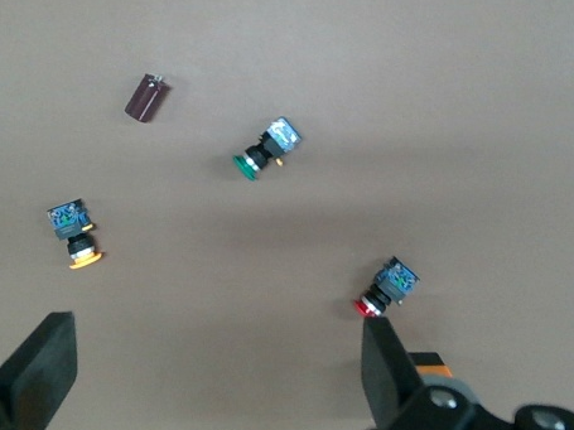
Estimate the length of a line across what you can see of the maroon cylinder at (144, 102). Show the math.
Physical span ≈ 5.8 cm
Opposite edges: (135, 119), (161, 75)
Span in the image = √((161 − 135)² + (119 − 75)²) = 51 px
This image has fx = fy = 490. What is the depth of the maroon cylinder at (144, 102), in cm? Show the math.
Depth = focal length × physical span ÷ span in the image = 490 × 5.8 ÷ 51 = 55.7 cm
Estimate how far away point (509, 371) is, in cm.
60.1
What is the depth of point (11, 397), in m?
0.113
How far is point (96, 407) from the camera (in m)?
0.633
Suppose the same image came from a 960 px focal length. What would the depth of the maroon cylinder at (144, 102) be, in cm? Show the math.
Depth = focal length × physical span ÷ span in the image = 960 × 5.8 ÷ 51 = 109.2 cm
